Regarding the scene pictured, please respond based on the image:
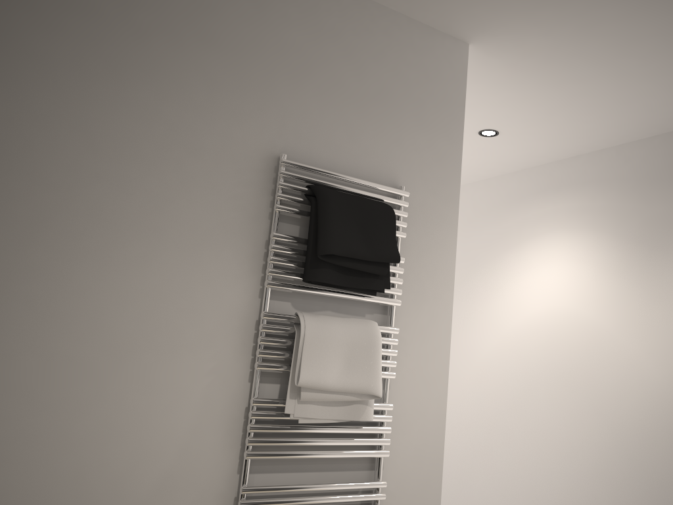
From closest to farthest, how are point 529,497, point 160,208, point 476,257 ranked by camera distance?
point 160,208, point 529,497, point 476,257

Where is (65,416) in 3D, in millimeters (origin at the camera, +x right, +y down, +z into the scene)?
(-646, 436, 1387)

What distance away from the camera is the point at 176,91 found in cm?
161

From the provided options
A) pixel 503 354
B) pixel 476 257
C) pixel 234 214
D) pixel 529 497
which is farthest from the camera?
pixel 476 257

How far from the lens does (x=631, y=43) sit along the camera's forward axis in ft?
6.90

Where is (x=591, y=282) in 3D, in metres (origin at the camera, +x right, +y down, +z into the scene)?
(1.34, 0.26, 3.06)

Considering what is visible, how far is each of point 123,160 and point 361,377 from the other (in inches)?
35.0

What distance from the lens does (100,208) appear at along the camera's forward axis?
4.85ft

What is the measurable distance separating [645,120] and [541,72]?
0.72 m

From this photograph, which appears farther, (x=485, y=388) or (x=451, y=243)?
(x=485, y=388)

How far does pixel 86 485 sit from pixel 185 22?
124 centimetres

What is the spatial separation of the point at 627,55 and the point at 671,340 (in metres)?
1.32

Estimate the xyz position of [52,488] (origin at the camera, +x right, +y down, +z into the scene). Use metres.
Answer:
(-0.66, 0.60, 1.36)

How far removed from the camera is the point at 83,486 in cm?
139

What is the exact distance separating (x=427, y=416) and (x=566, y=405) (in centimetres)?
148

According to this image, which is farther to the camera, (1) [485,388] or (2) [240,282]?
(1) [485,388]

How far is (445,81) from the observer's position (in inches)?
84.0

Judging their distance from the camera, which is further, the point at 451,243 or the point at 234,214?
the point at 451,243

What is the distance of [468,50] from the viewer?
2270 millimetres

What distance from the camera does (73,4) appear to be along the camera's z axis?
1.50 meters

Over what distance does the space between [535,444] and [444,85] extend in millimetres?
2110

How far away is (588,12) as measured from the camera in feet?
6.38

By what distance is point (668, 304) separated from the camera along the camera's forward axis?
8.85 feet
